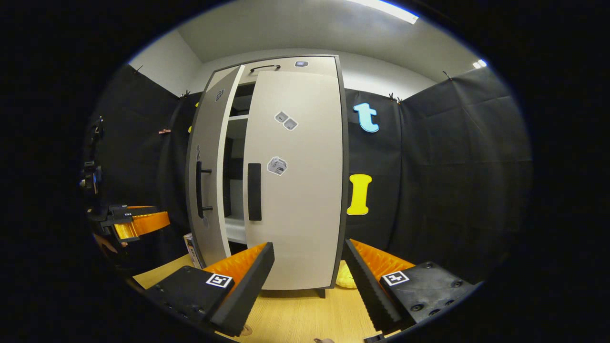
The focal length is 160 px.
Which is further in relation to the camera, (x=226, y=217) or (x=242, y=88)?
(x=226, y=217)

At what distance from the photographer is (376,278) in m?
0.068

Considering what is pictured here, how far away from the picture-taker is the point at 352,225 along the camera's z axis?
1.040 meters

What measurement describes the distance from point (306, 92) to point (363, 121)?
79.0cm

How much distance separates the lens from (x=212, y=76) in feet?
1.431

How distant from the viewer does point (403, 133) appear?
3.290 feet

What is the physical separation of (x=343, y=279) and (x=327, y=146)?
66.9 centimetres

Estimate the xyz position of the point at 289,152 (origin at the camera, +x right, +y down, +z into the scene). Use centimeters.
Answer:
(-4.0, -6.7, 38.0)

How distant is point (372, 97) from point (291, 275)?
1404 mm

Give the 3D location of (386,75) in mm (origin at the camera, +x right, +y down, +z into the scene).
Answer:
(850, -1190, 1096)

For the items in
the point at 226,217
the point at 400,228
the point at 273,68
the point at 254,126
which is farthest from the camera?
the point at 400,228

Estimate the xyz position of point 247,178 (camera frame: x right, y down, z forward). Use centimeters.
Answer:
(-14.4, 1.0, 35.4)

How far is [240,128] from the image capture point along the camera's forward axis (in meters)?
0.541

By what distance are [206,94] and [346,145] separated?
0.554m

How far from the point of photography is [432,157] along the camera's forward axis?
72.7 centimetres

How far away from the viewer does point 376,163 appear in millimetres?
1029

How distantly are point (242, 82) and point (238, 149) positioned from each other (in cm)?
37.8

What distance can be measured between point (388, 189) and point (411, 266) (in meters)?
1.106

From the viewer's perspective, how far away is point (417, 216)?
82.4cm

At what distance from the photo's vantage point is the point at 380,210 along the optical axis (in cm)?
103.4

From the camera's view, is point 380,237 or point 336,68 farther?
point 380,237

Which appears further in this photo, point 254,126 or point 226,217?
point 226,217

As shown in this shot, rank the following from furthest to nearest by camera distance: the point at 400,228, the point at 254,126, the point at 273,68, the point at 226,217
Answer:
the point at 400,228 → the point at 226,217 → the point at 273,68 → the point at 254,126
